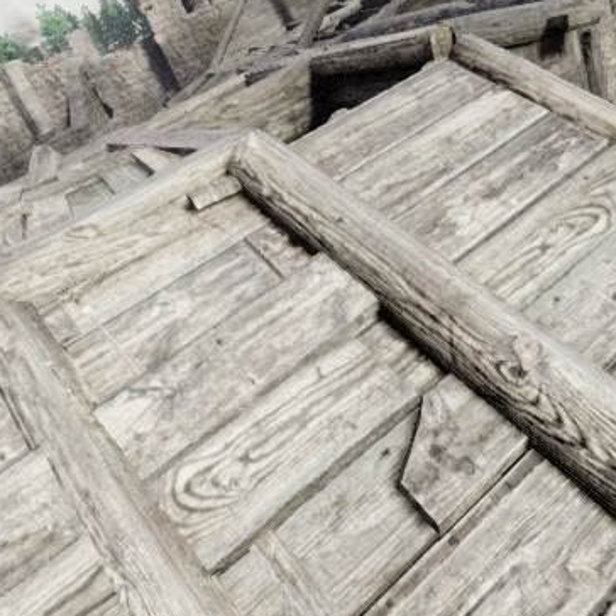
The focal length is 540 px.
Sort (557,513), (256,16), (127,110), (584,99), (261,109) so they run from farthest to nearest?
(127,110) → (256,16) → (261,109) → (584,99) → (557,513)

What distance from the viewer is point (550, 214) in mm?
3822

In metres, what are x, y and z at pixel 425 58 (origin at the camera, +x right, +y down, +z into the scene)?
(1.18, -2.50, 5.25)

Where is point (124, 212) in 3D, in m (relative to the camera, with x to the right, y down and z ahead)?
(-1.32, -0.70, 3.96)

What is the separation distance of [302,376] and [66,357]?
1.49 m

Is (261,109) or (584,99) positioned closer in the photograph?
(584,99)

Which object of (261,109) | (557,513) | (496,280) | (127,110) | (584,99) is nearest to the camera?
(557,513)

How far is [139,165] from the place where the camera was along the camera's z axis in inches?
228

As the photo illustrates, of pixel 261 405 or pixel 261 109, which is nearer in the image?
pixel 261 405

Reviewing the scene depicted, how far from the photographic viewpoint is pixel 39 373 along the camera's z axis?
3318 millimetres

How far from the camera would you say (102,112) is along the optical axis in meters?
33.9

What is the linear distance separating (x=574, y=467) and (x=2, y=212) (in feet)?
16.5

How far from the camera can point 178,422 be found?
3107 mm

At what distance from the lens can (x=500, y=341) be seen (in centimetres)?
291

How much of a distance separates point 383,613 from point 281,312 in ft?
5.63

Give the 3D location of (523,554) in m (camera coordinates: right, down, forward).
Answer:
(1.03, 1.17, 2.58)

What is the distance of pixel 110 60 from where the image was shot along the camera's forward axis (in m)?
33.0

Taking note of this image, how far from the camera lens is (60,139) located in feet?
98.0

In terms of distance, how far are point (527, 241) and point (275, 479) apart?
2.33 metres

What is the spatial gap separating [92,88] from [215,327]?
35.6 metres

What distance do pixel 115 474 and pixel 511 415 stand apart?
213 centimetres

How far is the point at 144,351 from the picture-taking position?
11.4ft
